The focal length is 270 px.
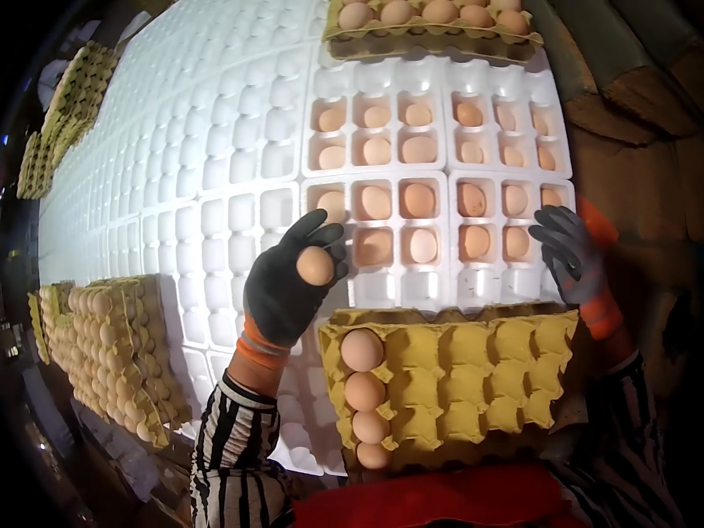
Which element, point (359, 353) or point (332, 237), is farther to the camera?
point (332, 237)

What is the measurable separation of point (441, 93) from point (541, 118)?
168mm

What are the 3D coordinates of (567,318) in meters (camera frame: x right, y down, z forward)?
(0.220, 0.056, 0.211)

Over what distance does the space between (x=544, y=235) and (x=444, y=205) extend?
0.127 meters

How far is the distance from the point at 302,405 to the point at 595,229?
1.410 m

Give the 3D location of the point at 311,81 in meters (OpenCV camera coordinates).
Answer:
(-0.071, -0.265, 0.330)

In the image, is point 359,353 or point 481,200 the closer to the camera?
point 359,353

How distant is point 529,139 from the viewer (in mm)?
277

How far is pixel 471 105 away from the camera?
0.993ft

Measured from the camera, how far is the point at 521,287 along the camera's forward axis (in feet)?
1.109

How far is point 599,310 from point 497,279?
0.143 meters

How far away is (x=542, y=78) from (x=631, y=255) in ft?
3.862

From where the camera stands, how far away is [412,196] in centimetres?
33.1

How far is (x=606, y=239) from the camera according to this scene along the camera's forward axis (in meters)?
0.870

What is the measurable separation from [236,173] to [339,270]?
8.78 inches

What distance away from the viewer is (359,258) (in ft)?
1.157

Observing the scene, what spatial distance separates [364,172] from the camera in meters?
0.321

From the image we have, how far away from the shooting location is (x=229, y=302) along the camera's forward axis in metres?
0.379

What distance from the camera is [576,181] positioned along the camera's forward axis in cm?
91.7

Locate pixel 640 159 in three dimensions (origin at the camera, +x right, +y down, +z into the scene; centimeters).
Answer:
(128.7, -51.9, 62.6)
